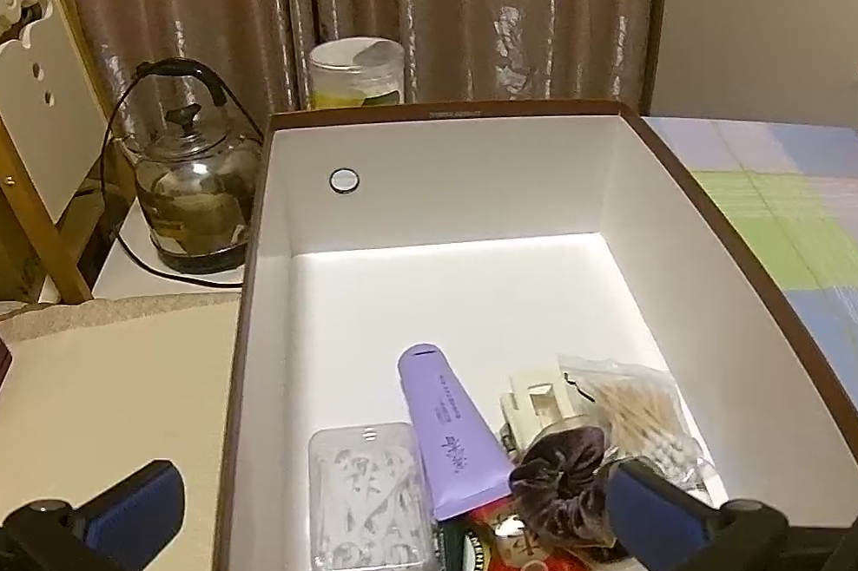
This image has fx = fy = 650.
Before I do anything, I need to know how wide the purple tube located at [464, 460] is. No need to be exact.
roughly 4 centimetres
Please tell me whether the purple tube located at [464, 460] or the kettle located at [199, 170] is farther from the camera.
The kettle is the more distant one.
